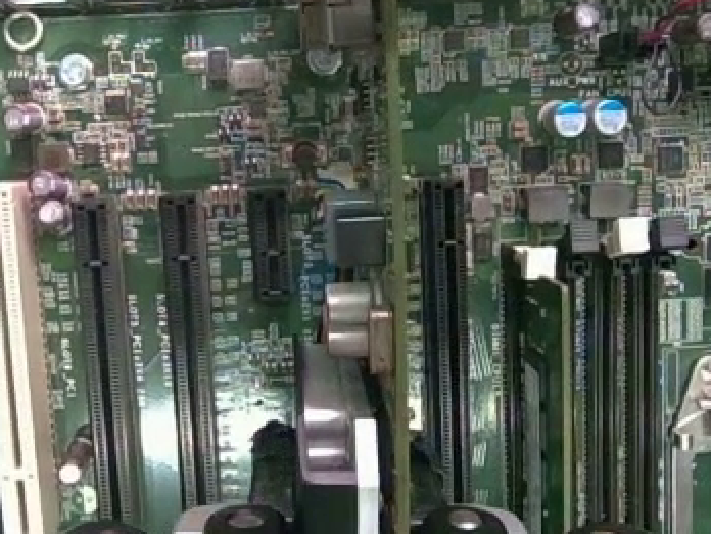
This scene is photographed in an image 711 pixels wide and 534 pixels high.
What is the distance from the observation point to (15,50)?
0.179 metres

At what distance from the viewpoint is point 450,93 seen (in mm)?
191

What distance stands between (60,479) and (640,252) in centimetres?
14.6

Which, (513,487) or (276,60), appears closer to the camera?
(276,60)

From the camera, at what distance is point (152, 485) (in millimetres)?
199

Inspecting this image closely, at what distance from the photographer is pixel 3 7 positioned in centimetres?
16.6

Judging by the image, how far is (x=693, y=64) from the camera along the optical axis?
0.639 ft

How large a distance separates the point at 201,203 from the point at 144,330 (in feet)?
0.111

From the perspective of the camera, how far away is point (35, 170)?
182 millimetres

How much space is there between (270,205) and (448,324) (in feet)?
0.166

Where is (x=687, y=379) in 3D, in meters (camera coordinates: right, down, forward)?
(0.082, 0.028, 0.209)

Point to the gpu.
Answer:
(342, 481)

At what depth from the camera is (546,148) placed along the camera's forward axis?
0.641ft

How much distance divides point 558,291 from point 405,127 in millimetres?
53

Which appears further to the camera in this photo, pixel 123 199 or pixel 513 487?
pixel 513 487

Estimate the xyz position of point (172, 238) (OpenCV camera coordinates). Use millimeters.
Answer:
(-43, -7, 188)

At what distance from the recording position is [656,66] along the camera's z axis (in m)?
0.194
